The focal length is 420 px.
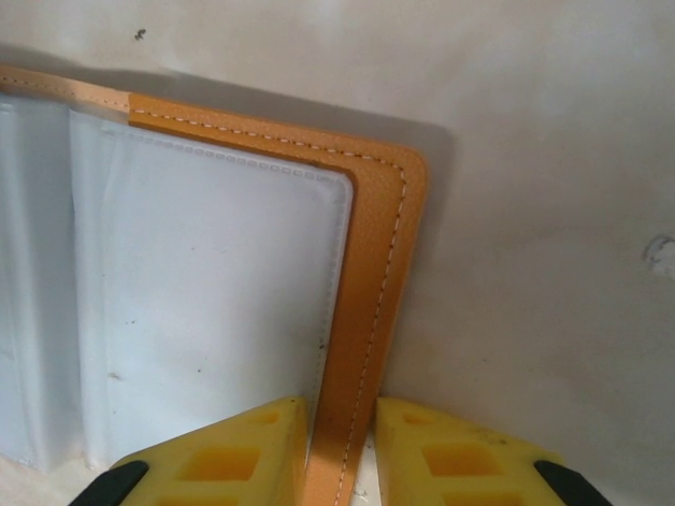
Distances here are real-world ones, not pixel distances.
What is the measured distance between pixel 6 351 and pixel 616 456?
13.6 centimetres

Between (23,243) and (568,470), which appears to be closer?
(568,470)

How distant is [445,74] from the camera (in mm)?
70

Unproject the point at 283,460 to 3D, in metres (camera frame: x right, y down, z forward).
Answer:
(-0.009, 0.033, 0.066)

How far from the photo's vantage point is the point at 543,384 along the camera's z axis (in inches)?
3.09

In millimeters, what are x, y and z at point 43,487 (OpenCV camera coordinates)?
(-100, 80, 142)

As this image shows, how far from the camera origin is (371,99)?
0.075 metres

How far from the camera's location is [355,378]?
0.085 meters

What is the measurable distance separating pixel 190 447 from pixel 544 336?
0.211 feet

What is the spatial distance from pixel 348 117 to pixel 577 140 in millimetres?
38

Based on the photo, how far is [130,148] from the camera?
0.083m

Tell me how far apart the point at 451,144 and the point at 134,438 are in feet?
0.342

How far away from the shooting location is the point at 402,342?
0.280ft

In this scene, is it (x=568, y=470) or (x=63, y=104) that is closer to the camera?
(x=568, y=470)

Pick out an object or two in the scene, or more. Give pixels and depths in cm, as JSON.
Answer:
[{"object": "card holder", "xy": [372, 297], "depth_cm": 7.8}]

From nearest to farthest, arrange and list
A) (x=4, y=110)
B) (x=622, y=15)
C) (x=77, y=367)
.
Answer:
(x=622, y=15) < (x=4, y=110) < (x=77, y=367)

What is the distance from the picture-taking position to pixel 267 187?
0.077m

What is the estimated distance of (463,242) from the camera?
0.250ft
